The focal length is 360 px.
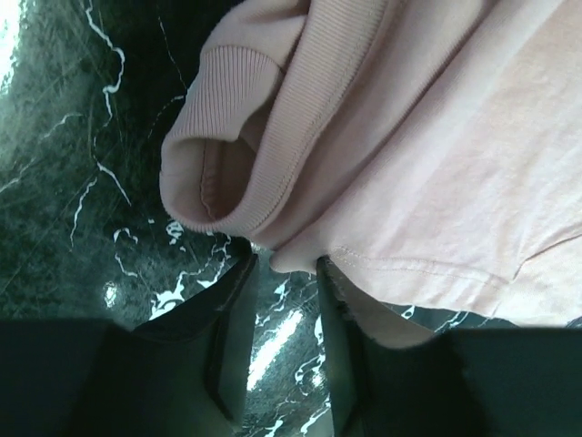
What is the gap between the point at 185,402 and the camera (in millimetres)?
59

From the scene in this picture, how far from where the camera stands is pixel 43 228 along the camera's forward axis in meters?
0.11

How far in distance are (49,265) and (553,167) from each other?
0.22m

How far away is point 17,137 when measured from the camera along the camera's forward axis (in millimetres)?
95

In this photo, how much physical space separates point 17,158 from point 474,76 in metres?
0.13

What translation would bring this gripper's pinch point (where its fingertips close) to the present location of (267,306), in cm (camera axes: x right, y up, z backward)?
(-1.0, -2.2, -2.6)

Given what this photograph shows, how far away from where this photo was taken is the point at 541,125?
0.490ft

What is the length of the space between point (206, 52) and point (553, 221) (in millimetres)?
201

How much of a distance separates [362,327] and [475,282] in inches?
5.64

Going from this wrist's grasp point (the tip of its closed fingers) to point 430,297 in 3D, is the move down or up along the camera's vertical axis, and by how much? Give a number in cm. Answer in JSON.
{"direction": "down", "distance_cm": 2.0}

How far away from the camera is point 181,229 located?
0.13m

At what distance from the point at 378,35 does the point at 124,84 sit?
0.07 metres

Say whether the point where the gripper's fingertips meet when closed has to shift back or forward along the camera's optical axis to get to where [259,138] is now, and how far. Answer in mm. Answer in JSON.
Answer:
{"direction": "back", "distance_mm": 39}

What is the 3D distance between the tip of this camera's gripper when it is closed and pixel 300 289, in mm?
32

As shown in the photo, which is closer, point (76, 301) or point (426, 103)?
point (426, 103)

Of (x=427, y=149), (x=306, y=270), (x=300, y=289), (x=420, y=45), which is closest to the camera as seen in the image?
(x=420, y=45)

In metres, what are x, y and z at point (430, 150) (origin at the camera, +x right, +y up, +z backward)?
(0.047, 0.024, -0.120)

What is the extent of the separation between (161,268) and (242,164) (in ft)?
0.18

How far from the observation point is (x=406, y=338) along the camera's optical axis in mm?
71

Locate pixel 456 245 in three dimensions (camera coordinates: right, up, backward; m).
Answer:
(0.081, -0.012, -0.173)

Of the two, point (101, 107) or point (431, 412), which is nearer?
point (431, 412)

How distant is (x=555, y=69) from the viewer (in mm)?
133

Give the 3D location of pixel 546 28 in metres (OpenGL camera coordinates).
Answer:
(0.088, 0.067, -0.121)

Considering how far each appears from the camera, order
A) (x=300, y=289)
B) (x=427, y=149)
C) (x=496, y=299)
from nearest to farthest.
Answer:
(x=427, y=149) → (x=300, y=289) → (x=496, y=299)

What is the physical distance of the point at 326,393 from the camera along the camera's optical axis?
0.833ft

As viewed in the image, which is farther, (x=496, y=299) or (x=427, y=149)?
(x=496, y=299)

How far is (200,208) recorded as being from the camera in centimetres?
11.0
